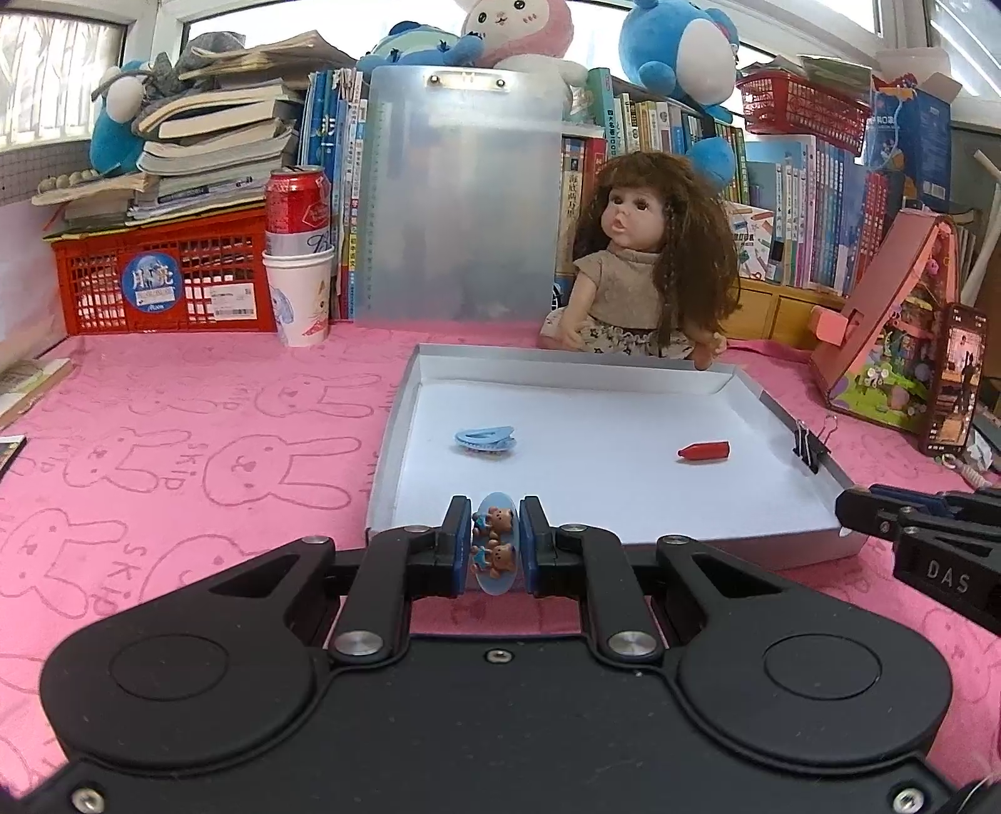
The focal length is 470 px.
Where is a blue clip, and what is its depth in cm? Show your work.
Location: (492, 439)
Opposite edges: (458, 443), (513, 438)
Size in the image = sqrt((513 - 458)^2 + (443 - 438)^2) = 55 px
Actual size: about 3.7 cm
Distance from the camera = focal length * actual size / size in the image = 470 * 3.7 / 55 = 31.6 cm
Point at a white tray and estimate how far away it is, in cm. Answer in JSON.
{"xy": [602, 427], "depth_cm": 35.2}
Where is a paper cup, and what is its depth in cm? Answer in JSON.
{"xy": [297, 281], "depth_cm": 42.5}
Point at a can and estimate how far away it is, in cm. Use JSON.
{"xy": [297, 193], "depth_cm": 38.2}
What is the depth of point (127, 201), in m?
0.396
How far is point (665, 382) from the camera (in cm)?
41.2
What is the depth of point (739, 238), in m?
0.529
